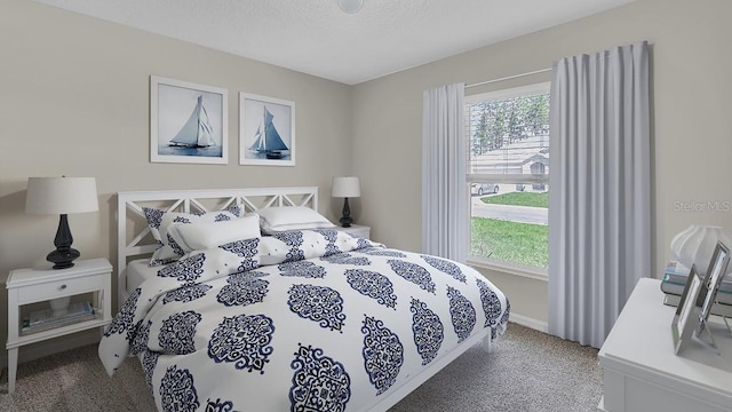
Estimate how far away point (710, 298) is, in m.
1.041
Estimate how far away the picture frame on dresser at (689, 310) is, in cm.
104.2
